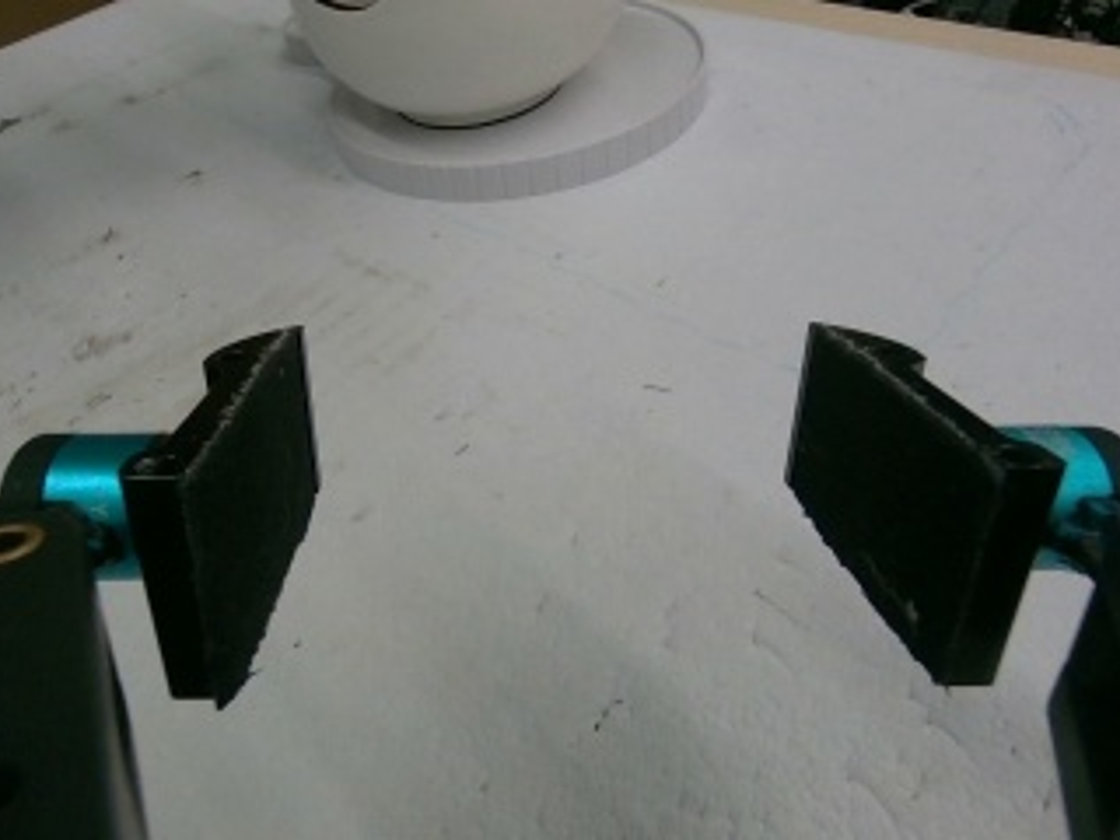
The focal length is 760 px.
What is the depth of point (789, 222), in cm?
24.9
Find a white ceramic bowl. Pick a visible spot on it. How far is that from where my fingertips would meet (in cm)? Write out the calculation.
Where the fingertips would meet: at (552, 477), depth ≈ 11.2 cm
White ceramic bowl: at (453, 61), depth ≈ 26.2 cm
Ahead = object depth − fingertip depth = 26.2 − 11.2 = 15.0 cm
Right of the fingertips ≈ -2.2 cm
Down from the fingertips ≈ -13.3 cm
Straight-line distance = √(ahead² + right² + down²) = √(15.0² + (-2.2)² + (-13.3)²) = 20.2 cm
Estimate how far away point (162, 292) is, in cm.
28.1
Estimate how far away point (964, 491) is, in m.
0.077
